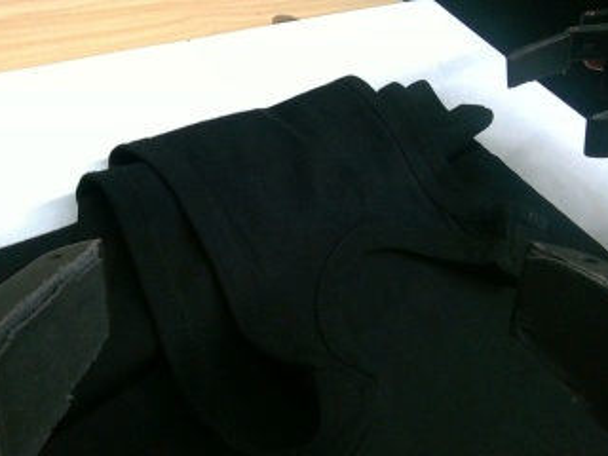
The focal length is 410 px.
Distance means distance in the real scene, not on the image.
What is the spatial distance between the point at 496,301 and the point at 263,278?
5.83 inches

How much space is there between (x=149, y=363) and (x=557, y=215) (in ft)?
1.06

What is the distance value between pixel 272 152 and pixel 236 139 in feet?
0.07

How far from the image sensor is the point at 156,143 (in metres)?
0.19

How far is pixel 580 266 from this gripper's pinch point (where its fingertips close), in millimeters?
61

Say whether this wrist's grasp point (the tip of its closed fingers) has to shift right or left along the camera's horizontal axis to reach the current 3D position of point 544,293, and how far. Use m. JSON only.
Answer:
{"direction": "right", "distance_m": 0.046}

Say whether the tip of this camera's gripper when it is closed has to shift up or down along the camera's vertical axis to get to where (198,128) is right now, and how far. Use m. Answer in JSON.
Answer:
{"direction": "up", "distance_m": 0.060}

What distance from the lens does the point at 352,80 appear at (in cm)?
29.6

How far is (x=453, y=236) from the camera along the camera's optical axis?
27.2cm

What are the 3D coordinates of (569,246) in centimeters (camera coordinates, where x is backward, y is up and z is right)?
(-31.9, -1.3, 19.5)

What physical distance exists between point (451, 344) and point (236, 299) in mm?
120

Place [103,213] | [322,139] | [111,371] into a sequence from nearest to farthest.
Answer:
[111,371] → [103,213] → [322,139]

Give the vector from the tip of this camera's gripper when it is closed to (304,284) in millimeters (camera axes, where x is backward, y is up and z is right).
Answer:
(-89, -20, -1)

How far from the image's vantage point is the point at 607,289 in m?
0.07

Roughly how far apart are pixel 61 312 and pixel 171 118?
0.619 ft

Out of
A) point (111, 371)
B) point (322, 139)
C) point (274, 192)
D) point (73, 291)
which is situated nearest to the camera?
point (73, 291)

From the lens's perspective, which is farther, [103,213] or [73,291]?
[103,213]

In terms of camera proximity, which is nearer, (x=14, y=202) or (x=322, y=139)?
(x=14, y=202)

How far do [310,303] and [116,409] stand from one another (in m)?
0.09

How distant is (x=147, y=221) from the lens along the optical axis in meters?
0.16

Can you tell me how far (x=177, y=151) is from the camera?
0.635ft

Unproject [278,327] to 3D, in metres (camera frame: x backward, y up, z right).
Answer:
(-0.181, -0.044, -0.012)

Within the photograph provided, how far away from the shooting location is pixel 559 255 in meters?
0.08

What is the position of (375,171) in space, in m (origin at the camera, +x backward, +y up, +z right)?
(-0.275, 0.037, 0.046)

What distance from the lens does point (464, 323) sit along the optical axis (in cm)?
23.2

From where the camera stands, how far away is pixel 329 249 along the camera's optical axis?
224 millimetres

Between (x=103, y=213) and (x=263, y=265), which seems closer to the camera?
(x=103, y=213)
